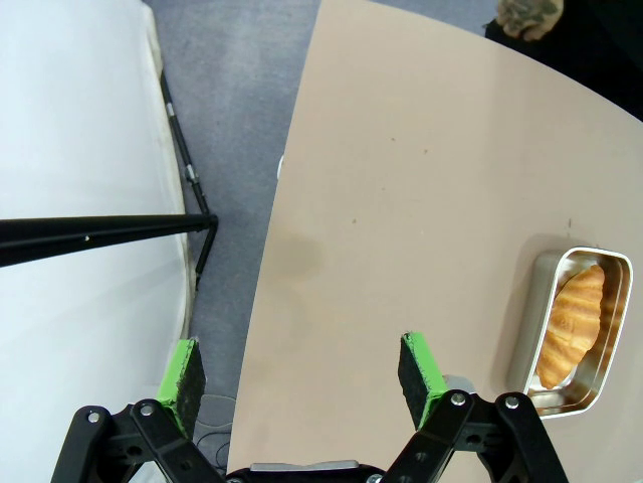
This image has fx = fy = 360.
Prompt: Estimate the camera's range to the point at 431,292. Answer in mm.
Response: 348mm

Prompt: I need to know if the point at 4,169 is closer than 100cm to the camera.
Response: Yes

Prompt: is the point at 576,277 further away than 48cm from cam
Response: No

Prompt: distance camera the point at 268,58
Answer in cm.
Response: 126.4cm

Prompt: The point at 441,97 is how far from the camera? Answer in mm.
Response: 328mm

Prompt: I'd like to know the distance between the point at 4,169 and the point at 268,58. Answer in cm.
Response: 103.0cm

